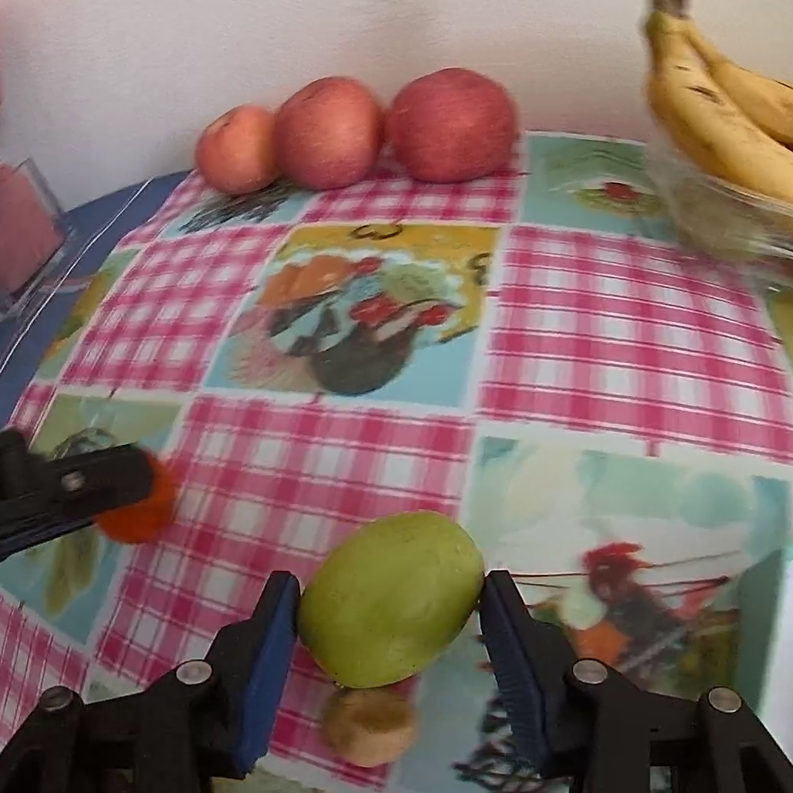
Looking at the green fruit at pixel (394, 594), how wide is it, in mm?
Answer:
48
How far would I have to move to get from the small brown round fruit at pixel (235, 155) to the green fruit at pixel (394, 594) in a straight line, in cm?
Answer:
30
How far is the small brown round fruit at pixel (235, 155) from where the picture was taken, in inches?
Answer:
10
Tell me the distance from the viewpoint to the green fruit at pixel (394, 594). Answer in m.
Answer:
0.10
